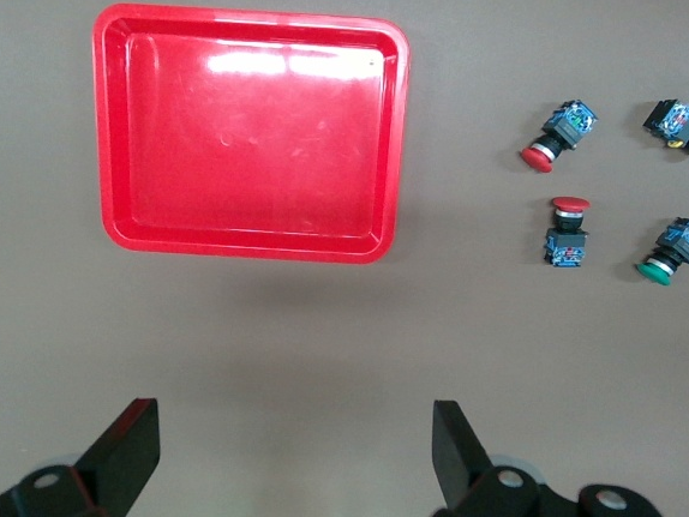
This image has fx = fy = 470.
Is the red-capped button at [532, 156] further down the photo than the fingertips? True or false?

false

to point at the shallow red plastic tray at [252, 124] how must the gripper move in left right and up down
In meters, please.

left 0.074 metres / up 0.154 metres

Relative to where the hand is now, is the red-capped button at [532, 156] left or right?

right

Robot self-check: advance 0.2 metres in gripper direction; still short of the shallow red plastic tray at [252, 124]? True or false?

true

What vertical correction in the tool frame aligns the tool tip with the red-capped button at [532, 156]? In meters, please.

up 0.117 metres

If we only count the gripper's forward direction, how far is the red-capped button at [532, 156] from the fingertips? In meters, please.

roughly 0.356 metres

